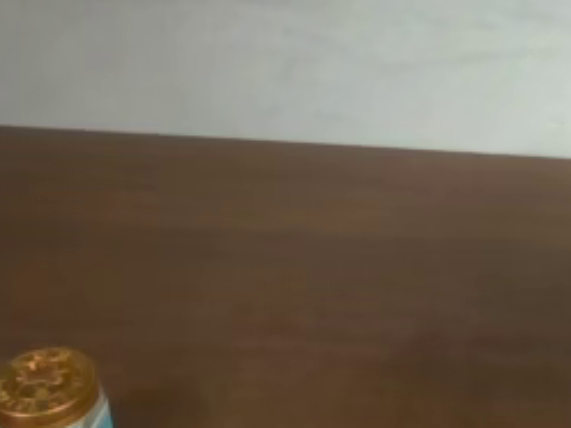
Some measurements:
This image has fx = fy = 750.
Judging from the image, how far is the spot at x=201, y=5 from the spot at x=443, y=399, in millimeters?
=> Approx. 377mm.
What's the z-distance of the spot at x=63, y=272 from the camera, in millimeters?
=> Approx. 456mm.
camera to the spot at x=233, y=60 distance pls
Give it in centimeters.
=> Approx. 61.5cm.
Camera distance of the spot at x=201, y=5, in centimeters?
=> Approx. 59.8cm.
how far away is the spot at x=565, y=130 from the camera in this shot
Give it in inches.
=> Approx. 23.8in.
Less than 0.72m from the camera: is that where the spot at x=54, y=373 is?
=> Yes.
